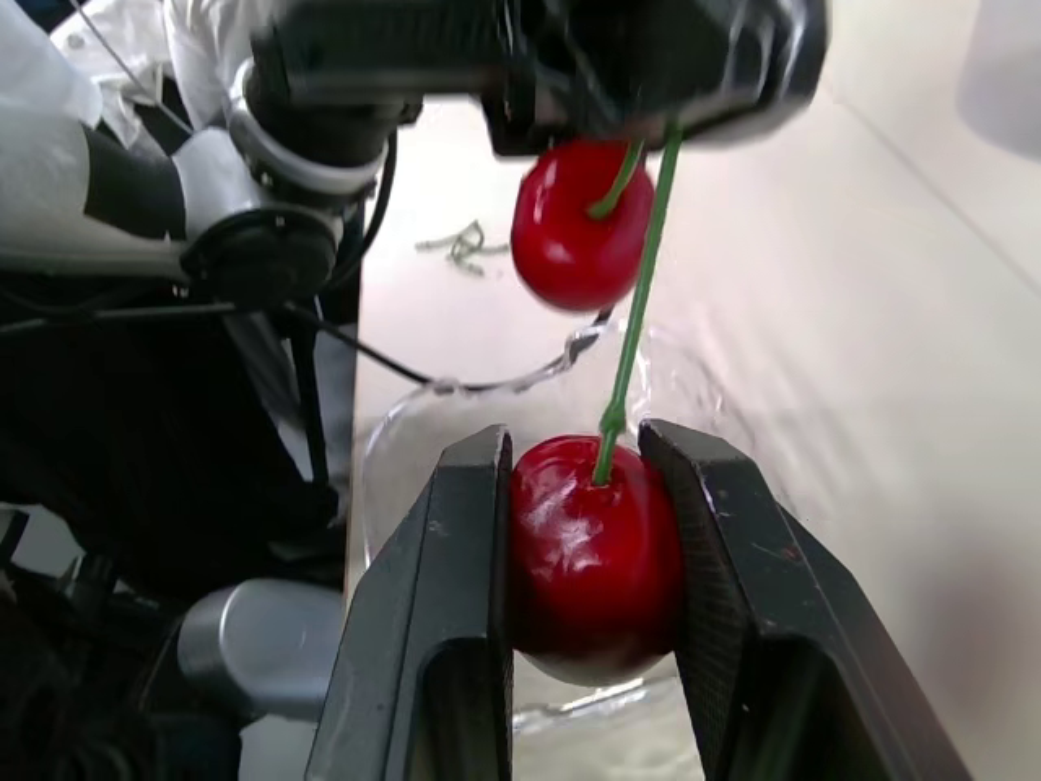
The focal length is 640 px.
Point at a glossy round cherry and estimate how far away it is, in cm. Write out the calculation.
Pixel: (594, 549)
Endpoints: (595, 438), (595, 685)
Apparent span = 685 - 438 = 247 px
Actual span: about 3.1 cm
Distance from the camera = focal length * actual span / apparent span = 640 * 3.1 / 247 = 8.0 cm
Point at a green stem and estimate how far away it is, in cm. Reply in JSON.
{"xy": [612, 422], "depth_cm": 8.4}
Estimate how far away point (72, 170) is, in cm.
24.4
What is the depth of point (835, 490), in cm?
29.0
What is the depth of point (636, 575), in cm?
7.3
